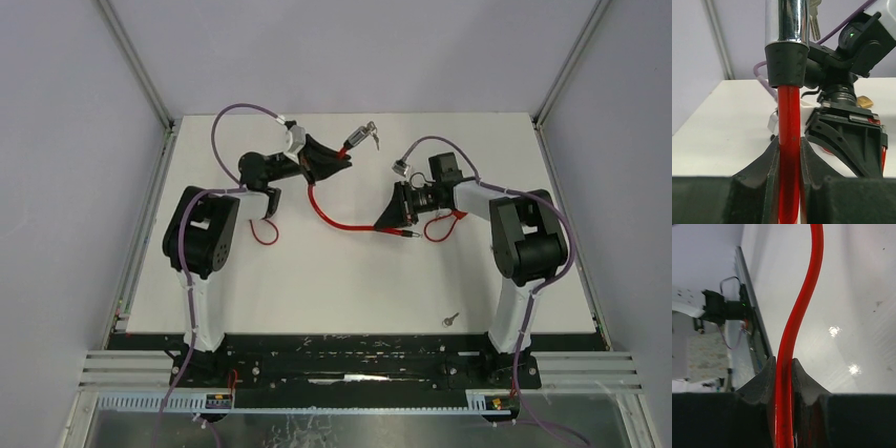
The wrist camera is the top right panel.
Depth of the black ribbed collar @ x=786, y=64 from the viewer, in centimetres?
9.8 cm
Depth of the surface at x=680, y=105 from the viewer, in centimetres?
57.6 cm
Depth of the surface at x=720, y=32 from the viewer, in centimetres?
73.1 cm
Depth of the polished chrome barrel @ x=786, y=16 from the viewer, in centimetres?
9.7 cm
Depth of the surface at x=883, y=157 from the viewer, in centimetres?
25.9 cm
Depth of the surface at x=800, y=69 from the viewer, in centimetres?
10.2 cm
